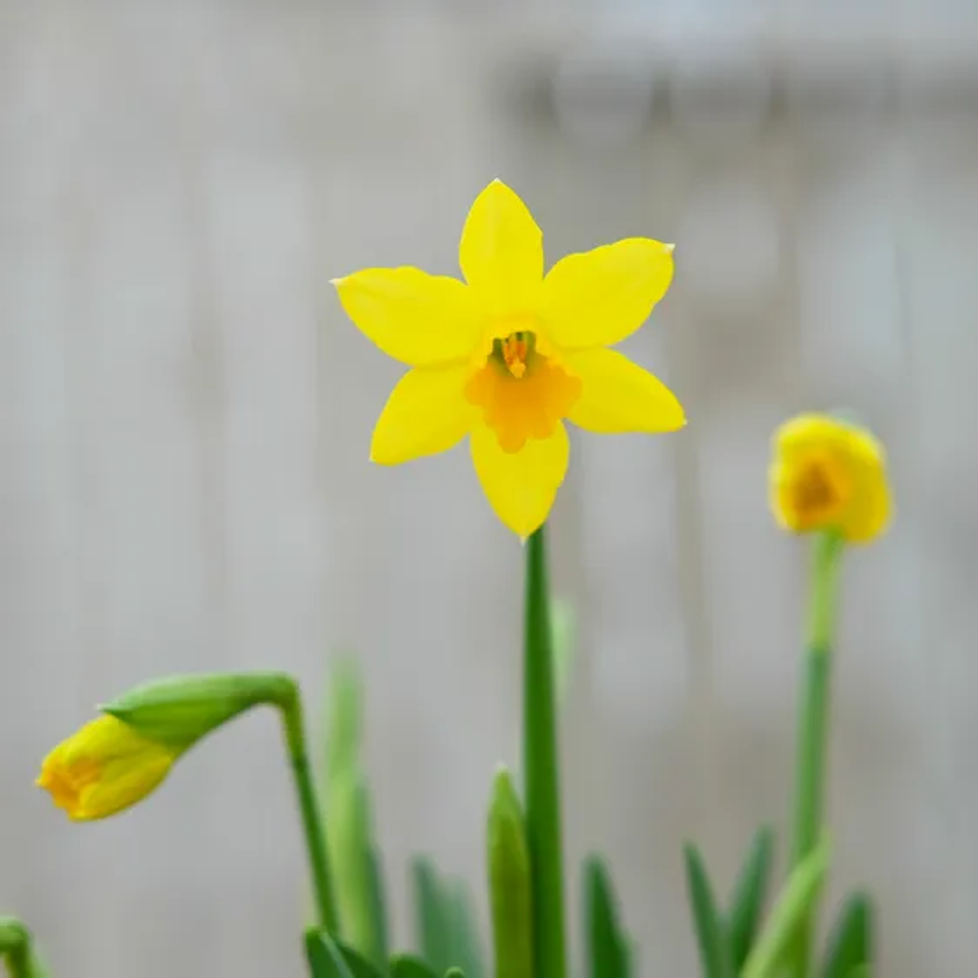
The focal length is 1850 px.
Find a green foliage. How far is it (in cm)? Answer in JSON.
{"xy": [352, 820], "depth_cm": 36.3}
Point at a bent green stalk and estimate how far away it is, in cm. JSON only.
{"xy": [308, 810], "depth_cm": 30.4}
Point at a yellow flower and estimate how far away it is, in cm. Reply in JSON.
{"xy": [512, 352], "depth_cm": 28.6}
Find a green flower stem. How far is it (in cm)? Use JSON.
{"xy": [813, 724], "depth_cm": 35.4}
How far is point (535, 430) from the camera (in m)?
0.283
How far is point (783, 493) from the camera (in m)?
0.335
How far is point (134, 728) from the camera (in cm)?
28.8
